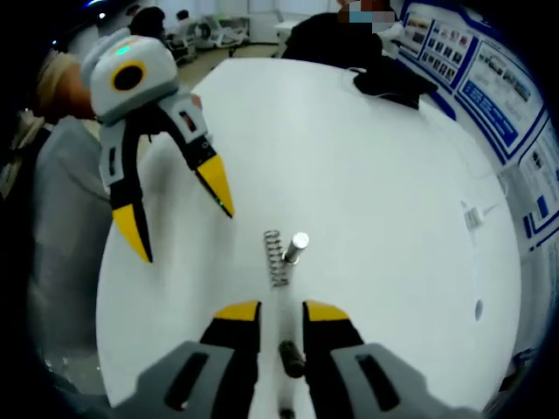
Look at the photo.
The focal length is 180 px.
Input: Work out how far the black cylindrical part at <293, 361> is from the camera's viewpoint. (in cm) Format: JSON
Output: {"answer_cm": 9.1}
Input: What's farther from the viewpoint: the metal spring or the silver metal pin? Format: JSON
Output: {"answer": "metal spring"}
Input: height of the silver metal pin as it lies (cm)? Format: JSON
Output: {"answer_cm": 5.7}
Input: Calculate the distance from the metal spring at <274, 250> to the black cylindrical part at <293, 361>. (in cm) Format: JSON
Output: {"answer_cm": 10.4}
